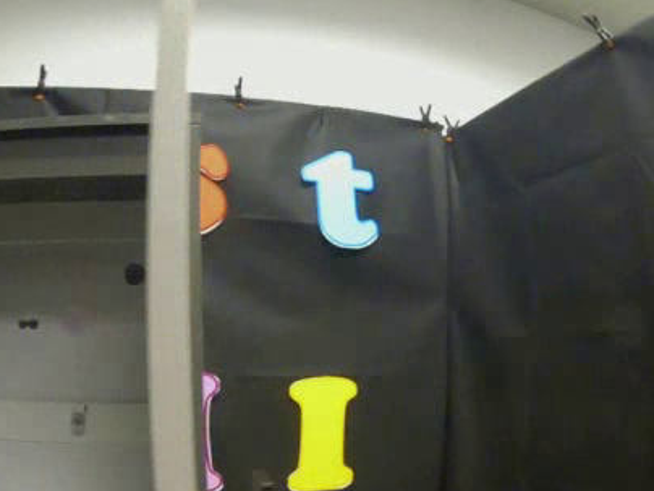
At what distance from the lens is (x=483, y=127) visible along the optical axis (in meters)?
1.247

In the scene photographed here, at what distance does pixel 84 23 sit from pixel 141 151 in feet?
4.190

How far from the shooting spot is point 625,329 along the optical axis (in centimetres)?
79.6

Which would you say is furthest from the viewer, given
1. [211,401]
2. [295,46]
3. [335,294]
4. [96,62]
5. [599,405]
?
[295,46]

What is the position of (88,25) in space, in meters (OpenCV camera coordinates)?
(-0.760, -0.854, 1.461)

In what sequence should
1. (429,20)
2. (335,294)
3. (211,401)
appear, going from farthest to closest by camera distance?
(429,20) → (335,294) → (211,401)

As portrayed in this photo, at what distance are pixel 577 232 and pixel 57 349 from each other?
3.138 ft

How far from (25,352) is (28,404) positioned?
0.094 metres

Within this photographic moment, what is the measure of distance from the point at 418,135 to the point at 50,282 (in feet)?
3.334

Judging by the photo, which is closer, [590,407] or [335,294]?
[590,407]

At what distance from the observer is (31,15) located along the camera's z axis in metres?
1.384

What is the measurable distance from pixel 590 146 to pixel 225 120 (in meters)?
0.810

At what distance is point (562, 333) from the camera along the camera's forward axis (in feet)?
3.048

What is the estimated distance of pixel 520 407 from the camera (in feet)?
3.213

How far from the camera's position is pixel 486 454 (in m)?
1.024

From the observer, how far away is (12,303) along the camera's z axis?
708 millimetres

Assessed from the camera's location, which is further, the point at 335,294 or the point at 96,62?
the point at 96,62

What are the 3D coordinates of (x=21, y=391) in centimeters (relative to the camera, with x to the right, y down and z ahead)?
(-46.7, 25.2, 67.3)

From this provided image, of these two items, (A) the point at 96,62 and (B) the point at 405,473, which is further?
(A) the point at 96,62

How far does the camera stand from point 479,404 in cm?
108.2

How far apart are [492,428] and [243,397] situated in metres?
0.545

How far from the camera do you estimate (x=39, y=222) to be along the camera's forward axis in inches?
29.78

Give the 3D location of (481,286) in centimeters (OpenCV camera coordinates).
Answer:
(36.0, 10.1, 116.4)
